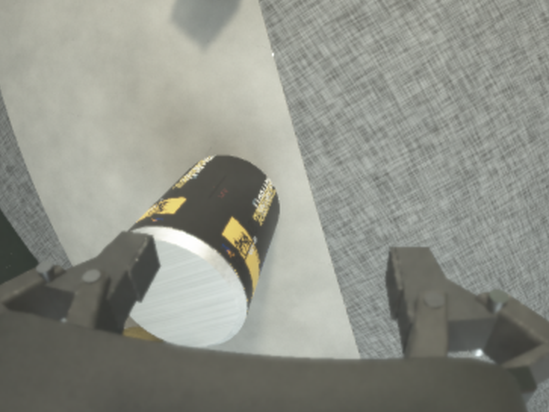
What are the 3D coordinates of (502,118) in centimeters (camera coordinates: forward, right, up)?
(22.1, 15.1, 5.6)

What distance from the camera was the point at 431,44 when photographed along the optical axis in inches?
8.30

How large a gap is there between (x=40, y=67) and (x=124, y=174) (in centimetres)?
11.5

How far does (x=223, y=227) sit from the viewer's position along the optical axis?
18.6cm

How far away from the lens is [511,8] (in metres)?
0.189

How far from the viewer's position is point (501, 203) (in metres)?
0.247

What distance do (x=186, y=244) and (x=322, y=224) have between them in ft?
0.435

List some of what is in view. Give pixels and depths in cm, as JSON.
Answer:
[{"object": "can", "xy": [207, 250], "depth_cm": 16.9}]

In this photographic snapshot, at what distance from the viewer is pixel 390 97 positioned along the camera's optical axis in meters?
0.230

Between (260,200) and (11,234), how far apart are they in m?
0.598

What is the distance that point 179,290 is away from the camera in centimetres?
17.8

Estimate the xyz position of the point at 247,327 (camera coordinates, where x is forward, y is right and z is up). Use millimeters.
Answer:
(332, -25, -107)

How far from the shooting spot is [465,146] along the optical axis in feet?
0.770

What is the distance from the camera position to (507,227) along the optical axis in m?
0.254
